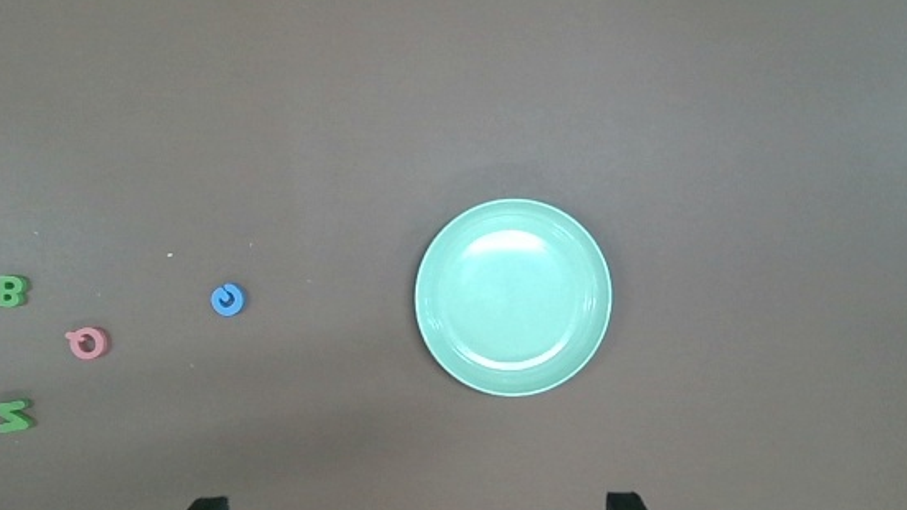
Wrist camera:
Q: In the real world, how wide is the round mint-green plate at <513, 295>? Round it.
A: 8 inches
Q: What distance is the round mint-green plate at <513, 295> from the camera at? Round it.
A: 26 inches
